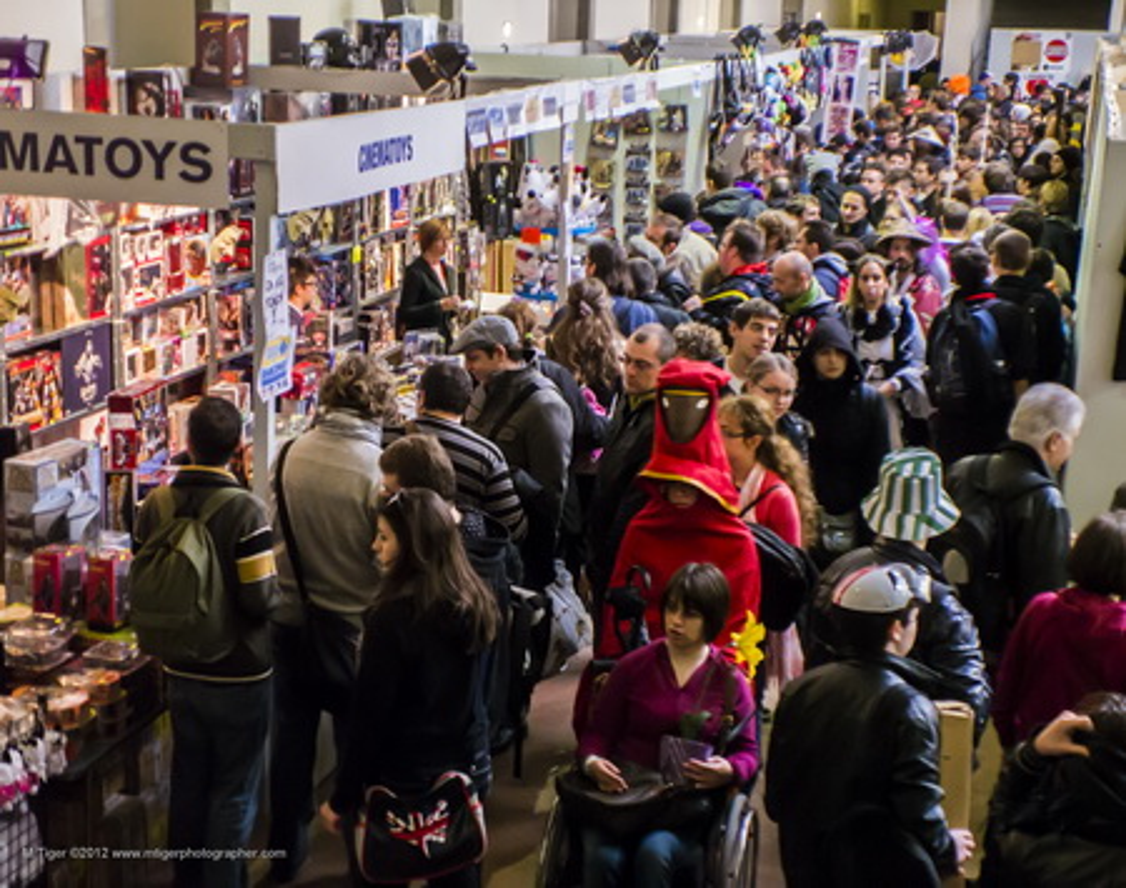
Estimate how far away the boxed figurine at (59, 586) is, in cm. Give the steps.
Edges: (59, 544), (59, 616)
True size ≈ 20.3 cm
Size in the image = 616 - 544 = 72 px
Focal length ≈ 1580 px
Distance from the camera = focal length · true size / size in the image = 1580 · 20.3 / 72 = 445.5 cm
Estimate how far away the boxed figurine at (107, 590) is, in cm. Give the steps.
Edges: (109, 547), (104, 632)
True size ≈ 24.3 cm
Size in the image = √((109 - 104)² + (632 - 547)²) = 85 px
Distance from the camera = focal length · true size / size in the image = 1580 · 24.3 / 85 = 451.7 cm
